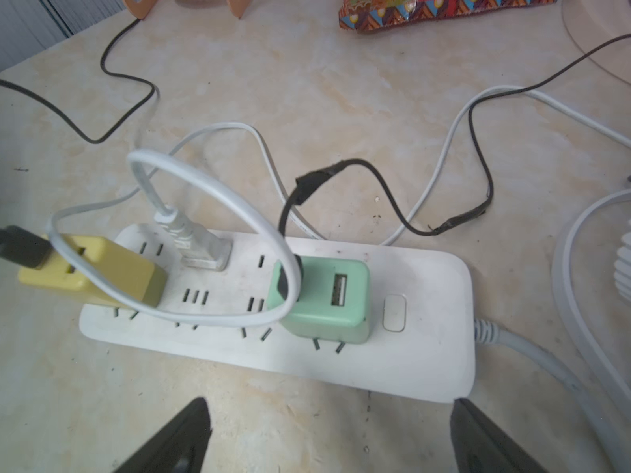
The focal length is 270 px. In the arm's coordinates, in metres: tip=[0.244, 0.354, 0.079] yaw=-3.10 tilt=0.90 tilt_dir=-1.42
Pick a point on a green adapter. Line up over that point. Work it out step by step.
Green adapter: pixel (329, 314)
Spot straight below the gripper: (346, 390)
Offset right in the image ≈ -0.001 m
Offset up in the image ≈ 0.026 m
Image right, in the arm's axes = (cos(yaw), sin(yaw)) = (cos(-3.10), sin(-3.10)) = (-0.999, -0.042)
Image up, in the arm's axes = (-sin(yaw), cos(yaw)) = (0.042, -0.999)
Move = offset right * image right + offset up * image up = -0.001 * (-0.999, -0.042) + 0.026 * (0.042, -0.999) = (0.002, -0.026) m
New position = tip + move = (0.244, 0.354) + (0.002, -0.026) = (0.246, 0.328) m
Distance to move = sqrt(0.002^2 + (-0.026)^2) = 0.026 m
Lined up before the move (within 0.02 m)? 0.026 >= 0.02, so no
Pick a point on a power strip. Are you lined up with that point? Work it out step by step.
Power strip: pixel (415, 358)
Spot straight below the gripper: (346, 390)
Offset right in the image ≈ 0.036 m
Offset up in the image ≈ 0.015 m
Image right, in the arm's axes = (cos(yaw), sin(yaw)) = (cos(-3.10), sin(-3.10)) = (-0.999, -0.042)
Image up, in the arm's axes = (-sin(yaw), cos(yaw)) = (0.042, -0.999)
Move = offset right * image right + offset up * image up = 0.036 * (-0.999, -0.042) + 0.015 * (0.042, -0.999) = (-0.035, -0.016) m
New position = tip + move = (0.244, 0.354) + (-0.035, -0.016) = (0.209, 0.338) m
Distance to move = sqrt((-0.035)^2 + (-0.016)^2) = 0.038 m
Lined up (within 0.02 m)? 0.038 >= 0.02, so no
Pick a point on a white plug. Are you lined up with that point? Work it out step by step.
White plug: pixel (205, 250)
Spot straight below the gripper: (346, 390)
Offset right in the image ≈ -0.074 m
Offset up in the image ≈ 0.065 m
Image right, in the arm's axes = (cos(yaw), sin(yaw)) = (cos(-3.10), sin(-3.10)) = (-0.999, -0.042)
Image up, in the arm's axes = (-sin(yaw), cos(yaw)) = (0.042, -0.999)
Move = offset right * image right + offset up * image up = -0.074 * (-0.999, -0.042) + 0.065 * (0.042, -0.999) = (0.077, -0.062) m
New position = tip + move = (0.244, 0.354) + (0.077, -0.062) = (0.321, 0.292) m
Distance to move = sqrt(0.077^2 + (-0.062)^2) = 0.099 m
Lined up (within 0.02 m)? 0.099 >= 0.02, so no
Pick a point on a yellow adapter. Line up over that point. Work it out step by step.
Yellow adapter: pixel (137, 276)
Spot straight below the gripper: (346, 390)
Offset right in the image ≈ -0.108 m
Offset up in the image ≈ 0.051 m
Image right, in the arm's axes = (cos(yaw), sin(yaw)) = (cos(-3.10), sin(-3.10)) = (-0.999, -0.042)
Image up, in the arm's axes = (-sin(yaw), cos(yaw)) = (0.042, -0.999)
Move = offset right * image right + offset up * image up = -0.108 * (-0.999, -0.042) + 0.051 * (0.042, -0.999) = (0.110, -0.046) m
New position = tip + move = (0.244, 0.354) + (0.110, -0.046) = (0.354, 0.308) m
Distance to move = sqrt(0.110^2 + (-0.046)^2) = 0.119 m
Lined up before the move (within 0.02 m)? 0.119 >= 0.02, so no
